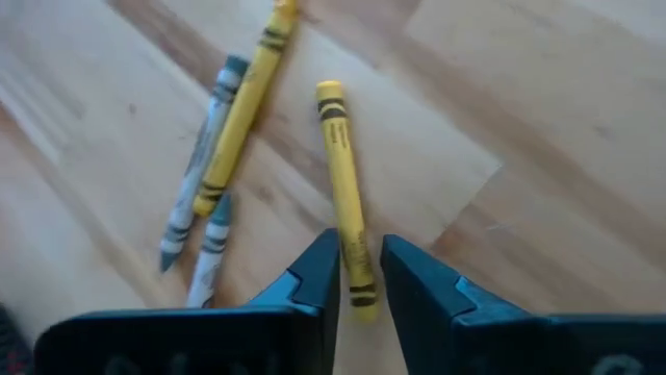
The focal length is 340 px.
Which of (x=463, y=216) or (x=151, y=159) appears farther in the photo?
(x=151, y=159)

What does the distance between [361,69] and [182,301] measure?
11.1 centimetres

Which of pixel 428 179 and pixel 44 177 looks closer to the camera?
pixel 428 179

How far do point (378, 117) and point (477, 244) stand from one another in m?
0.047

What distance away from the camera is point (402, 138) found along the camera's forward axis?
102mm

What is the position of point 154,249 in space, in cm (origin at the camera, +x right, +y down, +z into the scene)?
(-7.6, 2.5, 13.7)

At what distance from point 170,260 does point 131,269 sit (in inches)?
0.96

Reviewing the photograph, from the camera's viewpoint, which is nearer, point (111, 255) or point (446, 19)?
point (446, 19)

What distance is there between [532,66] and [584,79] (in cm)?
1.3

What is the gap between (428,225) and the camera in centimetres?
10.0

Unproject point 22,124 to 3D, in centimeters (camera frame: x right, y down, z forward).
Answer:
(-15.5, -3.1, 16.3)

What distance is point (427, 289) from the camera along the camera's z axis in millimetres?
71

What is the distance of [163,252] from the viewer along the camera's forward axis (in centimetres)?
13.1

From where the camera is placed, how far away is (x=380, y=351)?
10.7cm

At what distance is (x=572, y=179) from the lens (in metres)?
0.087

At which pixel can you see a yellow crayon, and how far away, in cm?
[343, 178], 10.5 cm

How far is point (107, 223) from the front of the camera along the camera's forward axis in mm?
146

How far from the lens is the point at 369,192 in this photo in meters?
0.106
